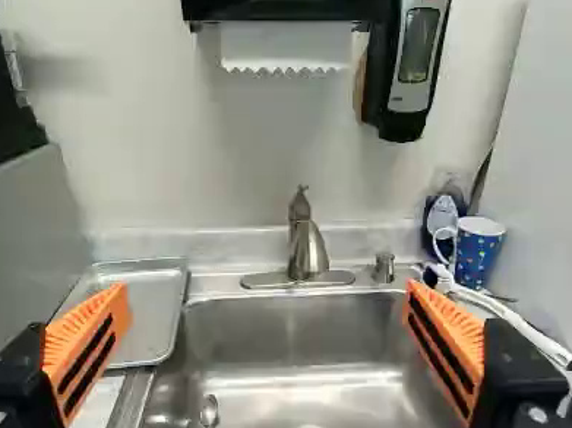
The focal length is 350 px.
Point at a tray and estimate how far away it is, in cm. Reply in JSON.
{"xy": [157, 282], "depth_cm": 78.4}
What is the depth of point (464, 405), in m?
0.127
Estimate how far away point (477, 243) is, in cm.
70.0
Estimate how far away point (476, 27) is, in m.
0.697
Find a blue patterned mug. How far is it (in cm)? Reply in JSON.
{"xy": [479, 235], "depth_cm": 69.3}
